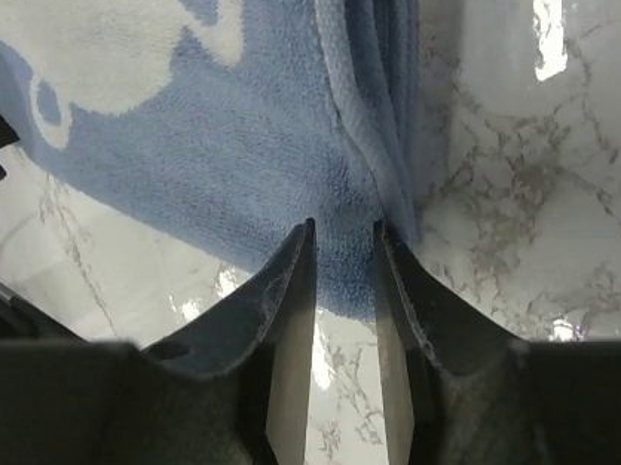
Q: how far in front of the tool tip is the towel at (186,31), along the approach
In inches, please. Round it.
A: 2 inches
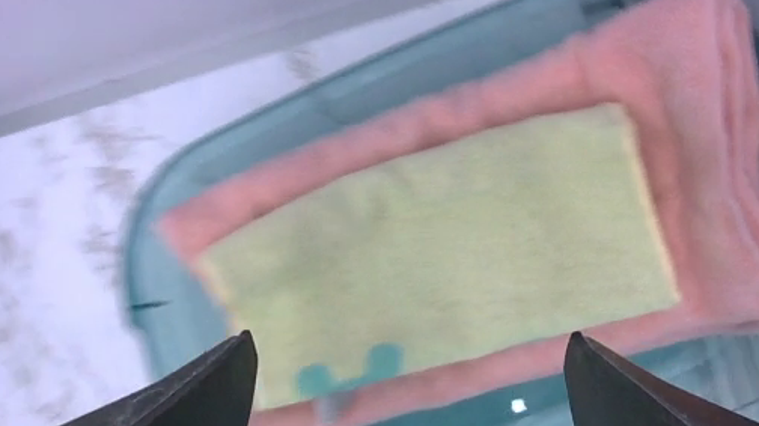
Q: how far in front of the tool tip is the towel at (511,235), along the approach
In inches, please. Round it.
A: 6 inches
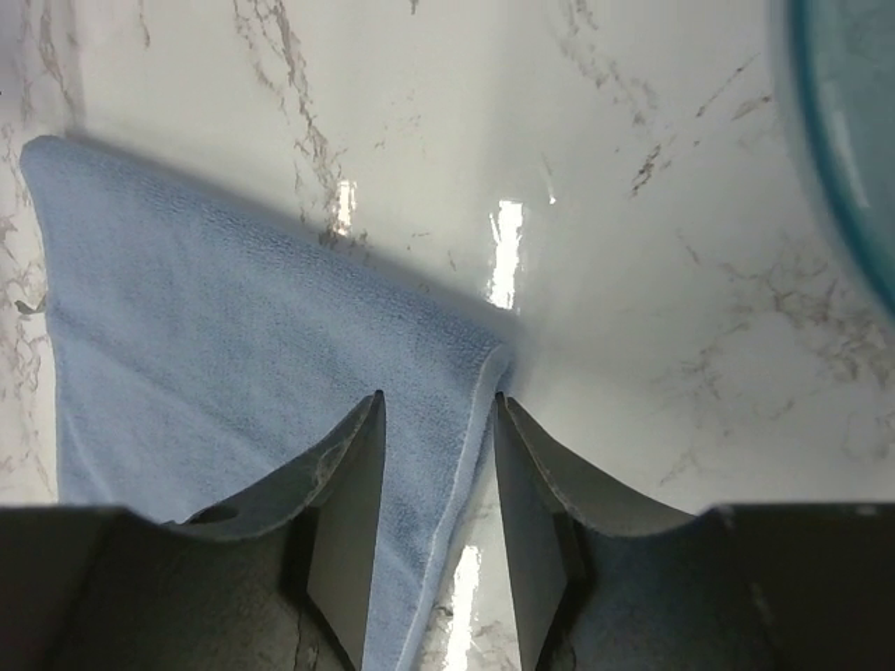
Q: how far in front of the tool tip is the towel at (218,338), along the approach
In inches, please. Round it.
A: 3 inches
